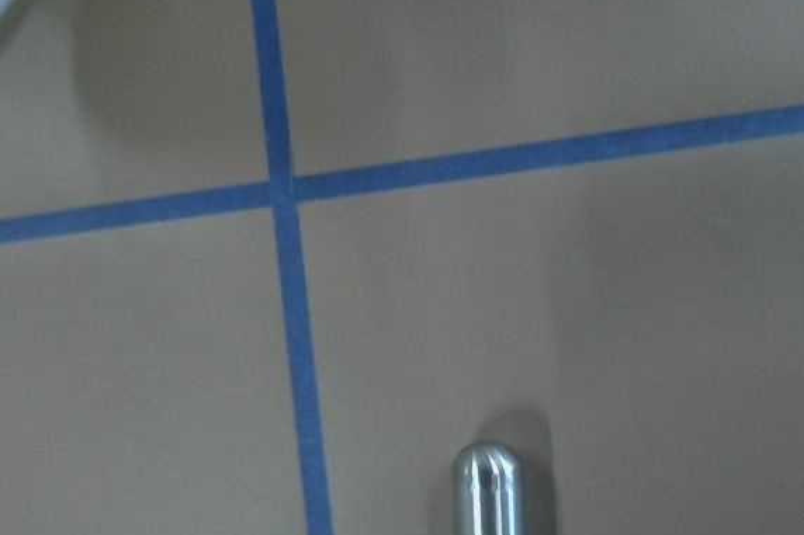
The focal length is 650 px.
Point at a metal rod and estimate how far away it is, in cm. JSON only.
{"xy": [485, 472], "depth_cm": 22.0}
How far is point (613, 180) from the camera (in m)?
0.229
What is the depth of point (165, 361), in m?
0.247
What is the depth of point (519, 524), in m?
0.222
